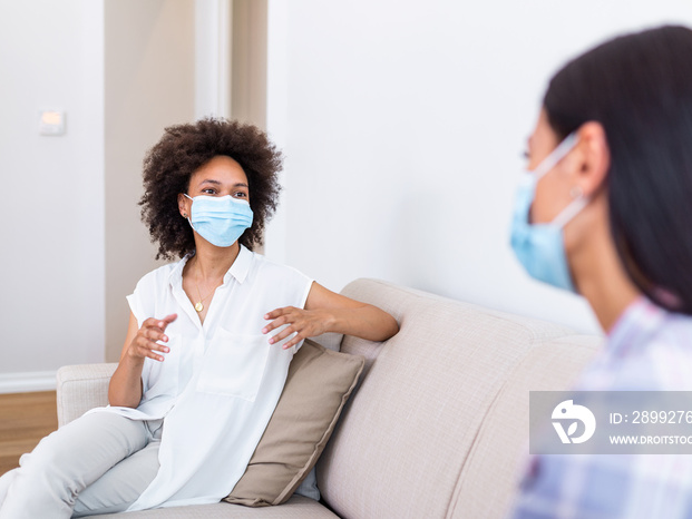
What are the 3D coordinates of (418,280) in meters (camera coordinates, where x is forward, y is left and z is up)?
(1.88, -0.18, -0.05)

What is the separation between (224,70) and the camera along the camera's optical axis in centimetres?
354

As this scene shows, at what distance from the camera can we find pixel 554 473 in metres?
0.44

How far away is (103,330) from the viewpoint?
12.0 feet

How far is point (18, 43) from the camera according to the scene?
341 centimetres

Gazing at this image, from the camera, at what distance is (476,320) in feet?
4.45

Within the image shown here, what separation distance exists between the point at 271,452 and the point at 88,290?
2.37m

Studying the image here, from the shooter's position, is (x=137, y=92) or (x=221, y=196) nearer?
(x=221, y=196)

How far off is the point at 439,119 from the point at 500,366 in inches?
28.2

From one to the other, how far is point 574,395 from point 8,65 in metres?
3.48

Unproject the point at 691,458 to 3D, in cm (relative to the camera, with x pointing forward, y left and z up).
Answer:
(44, -20, -12)

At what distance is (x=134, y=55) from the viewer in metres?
3.56

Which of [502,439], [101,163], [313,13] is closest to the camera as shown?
[502,439]

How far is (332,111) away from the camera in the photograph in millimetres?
2313

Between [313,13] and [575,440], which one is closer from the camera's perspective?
[575,440]

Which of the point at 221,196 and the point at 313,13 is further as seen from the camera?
the point at 313,13

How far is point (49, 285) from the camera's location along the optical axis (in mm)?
3580

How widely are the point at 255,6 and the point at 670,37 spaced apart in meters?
3.11

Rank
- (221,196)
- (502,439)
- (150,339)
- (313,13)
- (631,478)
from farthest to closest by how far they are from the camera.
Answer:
1. (313,13)
2. (221,196)
3. (150,339)
4. (502,439)
5. (631,478)

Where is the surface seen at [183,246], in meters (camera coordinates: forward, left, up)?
(1.93, 0.41, 0.03)

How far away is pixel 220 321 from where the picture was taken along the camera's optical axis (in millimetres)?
1676

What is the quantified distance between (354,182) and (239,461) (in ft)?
3.00

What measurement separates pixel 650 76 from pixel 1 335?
359 centimetres
